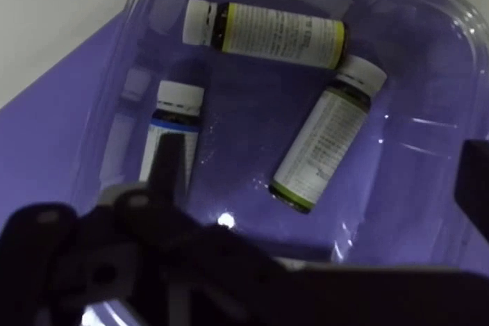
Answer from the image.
Estimate depth: the small bottle at (338, 115). Answer: The distance from the camera to the small bottle at (338, 115) is 24.4 centimeters.
What's the real length of the small bottle at (338, 115), longest dimension? Answer: End to end, the small bottle at (338, 115) spans about 7.9 centimeters.
In the real world, how wide is the small bottle at (338, 115)? Answer: From the image, the width of the small bottle at (338, 115) is estimated at 2.3 centimeters.
